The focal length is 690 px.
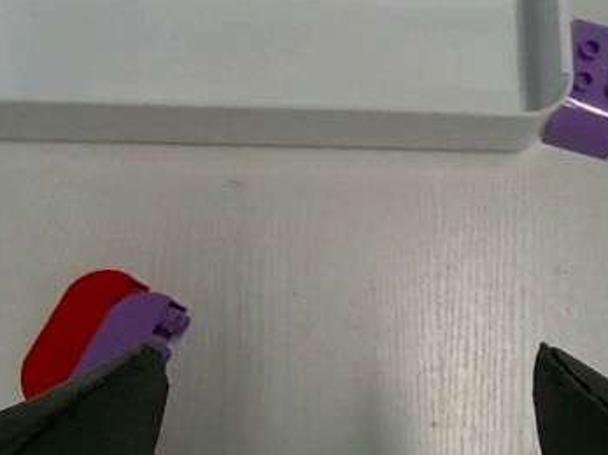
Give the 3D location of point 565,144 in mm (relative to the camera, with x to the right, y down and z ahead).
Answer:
(120, -38, 309)

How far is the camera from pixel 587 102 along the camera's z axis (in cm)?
29.6

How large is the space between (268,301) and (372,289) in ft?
0.150

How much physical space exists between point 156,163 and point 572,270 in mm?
194

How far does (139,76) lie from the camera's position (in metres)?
0.334

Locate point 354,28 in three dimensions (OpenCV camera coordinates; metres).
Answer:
(0.025, -0.094, 0.333)

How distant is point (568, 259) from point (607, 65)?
0.089m

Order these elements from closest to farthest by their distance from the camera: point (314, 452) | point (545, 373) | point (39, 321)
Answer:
1. point (545, 373)
2. point (314, 452)
3. point (39, 321)

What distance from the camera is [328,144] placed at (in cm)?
31.4

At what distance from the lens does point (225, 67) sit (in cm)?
33.2

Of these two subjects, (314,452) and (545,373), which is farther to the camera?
(314,452)

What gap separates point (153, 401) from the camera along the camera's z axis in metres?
0.147

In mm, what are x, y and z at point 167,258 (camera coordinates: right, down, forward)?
(-60, 14, 313)

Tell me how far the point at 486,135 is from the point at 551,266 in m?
0.066

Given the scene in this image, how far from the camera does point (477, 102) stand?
1.050 feet

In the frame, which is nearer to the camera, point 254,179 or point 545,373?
point 545,373

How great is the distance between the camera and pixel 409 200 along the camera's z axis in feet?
1.022

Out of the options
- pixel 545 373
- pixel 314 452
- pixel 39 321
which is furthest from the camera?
pixel 39 321

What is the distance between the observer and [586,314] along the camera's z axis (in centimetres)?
29.2

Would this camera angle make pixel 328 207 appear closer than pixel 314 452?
No

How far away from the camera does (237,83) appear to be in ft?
1.083

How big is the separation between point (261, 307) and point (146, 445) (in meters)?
0.163

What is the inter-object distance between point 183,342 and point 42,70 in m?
0.144
